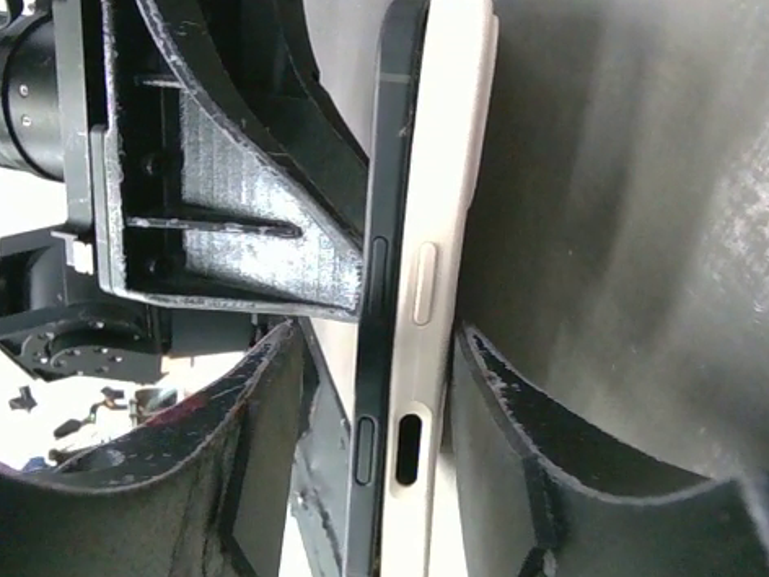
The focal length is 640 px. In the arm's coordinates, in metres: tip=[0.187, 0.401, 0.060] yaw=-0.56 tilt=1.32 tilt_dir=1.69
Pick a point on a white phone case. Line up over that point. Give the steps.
White phone case: pixel (461, 33)
Going straight down, the gripper lands at: (534, 326)
Offset right in the image ≈ 0.036 m, after correcting for the viewing angle (in raw pixels, the point is left of the landing spot)
Offset up in the image ≈ 0.060 m
Image right, in the arm's axes = (cos(yaw), sin(yaw)) = (cos(-0.56), sin(-0.56)) = (0.847, -0.531)
Image up, in the arm's axes = (-sin(yaw), cos(yaw)) = (0.531, 0.847)
Move = offset right × image right + offset up × image up = 0.036 × (0.847, -0.531) + 0.060 × (0.531, 0.847) = (0.062, 0.032) m
Target = tip + move = (0.187, 0.401) + (0.062, 0.032) = (0.249, 0.433) m
Distance to move = √(0.062² + 0.032²) = 0.070 m
Lined up to begin with (within 0.02 m)? 0.070 ≥ 0.02, so no
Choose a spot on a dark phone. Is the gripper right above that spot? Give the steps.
Dark phone: pixel (408, 15)
Going straight down, the gripper lands at: (534, 326)
Offset right in the image ≈ 0.029 m, after correcting for the viewing angle (in raw pixels, the point is left of the landing spot)
Offset up in the image ≈ 0.064 m
Image right, in the arm's axes = (cos(yaw), sin(yaw)) = (cos(-0.56), sin(-0.56)) = (0.847, -0.531)
Image up, in the arm's axes = (-sin(yaw), cos(yaw)) = (0.531, 0.847)
Move = offset right × image right + offset up × image up = 0.029 × (0.847, -0.531) + 0.064 × (0.531, 0.847) = (0.059, 0.039) m
Target = tip + move = (0.187, 0.401) + (0.059, 0.039) = (0.246, 0.440) m
Distance to move = √(0.059² + 0.039²) = 0.071 m
Lined up (within 0.02 m)? 0.071 ≥ 0.02, so no
